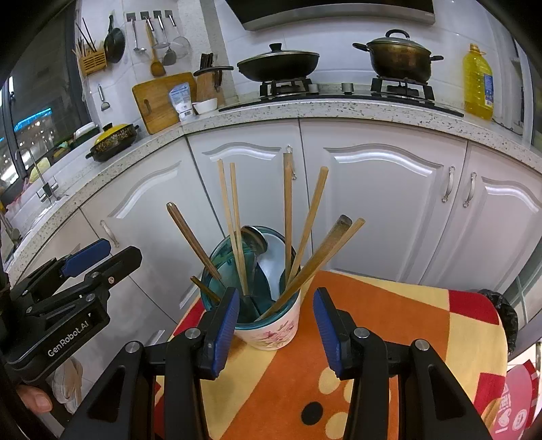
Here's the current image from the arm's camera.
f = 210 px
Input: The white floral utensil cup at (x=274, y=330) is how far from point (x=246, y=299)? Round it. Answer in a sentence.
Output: The vector from point (x=246, y=299) to the white floral utensil cup at (x=274, y=330) has a length of 8 centimeters.
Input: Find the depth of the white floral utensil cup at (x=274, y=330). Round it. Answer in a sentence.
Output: Along the camera's viewing axis, the white floral utensil cup at (x=274, y=330) is 21 centimeters out.
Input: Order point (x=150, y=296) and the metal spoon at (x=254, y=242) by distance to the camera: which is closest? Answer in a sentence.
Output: Between the metal spoon at (x=254, y=242) and point (x=150, y=296), the nearer to the camera turns out to be the metal spoon at (x=254, y=242).
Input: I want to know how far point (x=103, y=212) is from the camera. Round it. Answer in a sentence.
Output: Point (x=103, y=212) sits 46 centimeters from the camera.
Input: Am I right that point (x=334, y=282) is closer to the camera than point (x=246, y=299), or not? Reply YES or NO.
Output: NO
